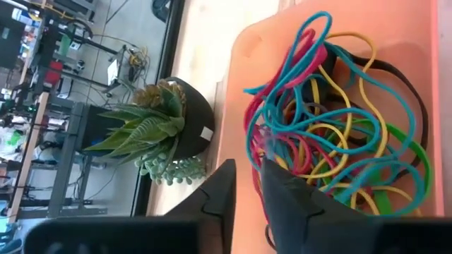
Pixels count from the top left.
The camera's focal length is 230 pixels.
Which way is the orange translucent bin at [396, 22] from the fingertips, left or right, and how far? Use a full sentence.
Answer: The off-center distance of the orange translucent bin from the gripper centerline is 0.113 meters right.
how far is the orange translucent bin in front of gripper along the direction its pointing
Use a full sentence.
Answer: The remaining forward travel before the fingers are even with the orange translucent bin is 0.087 meters.
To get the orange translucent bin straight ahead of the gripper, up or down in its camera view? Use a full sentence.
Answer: In the gripper's camera frame, the direction toward the orange translucent bin is up.
